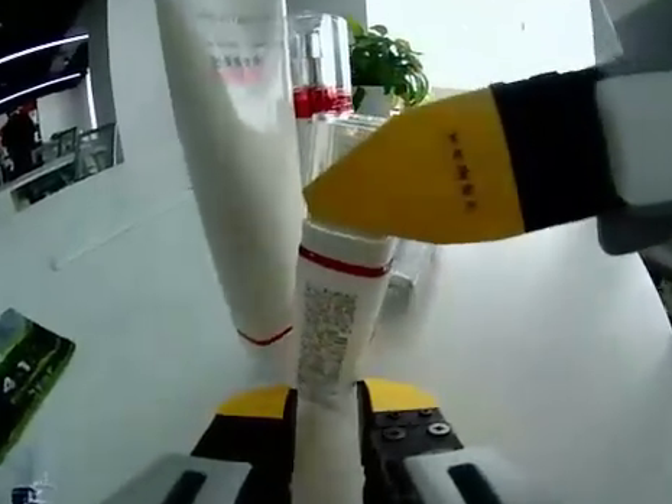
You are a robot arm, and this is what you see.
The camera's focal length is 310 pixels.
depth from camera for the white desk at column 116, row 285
Around 21.4 cm.

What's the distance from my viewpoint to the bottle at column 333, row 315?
Around 8.8 cm.

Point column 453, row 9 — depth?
Around 160.0 cm.

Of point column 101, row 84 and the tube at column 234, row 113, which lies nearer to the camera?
The tube at column 234, row 113.

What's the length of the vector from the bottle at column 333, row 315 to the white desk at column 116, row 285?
Around 22.8 cm.

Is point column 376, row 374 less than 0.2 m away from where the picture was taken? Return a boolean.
True

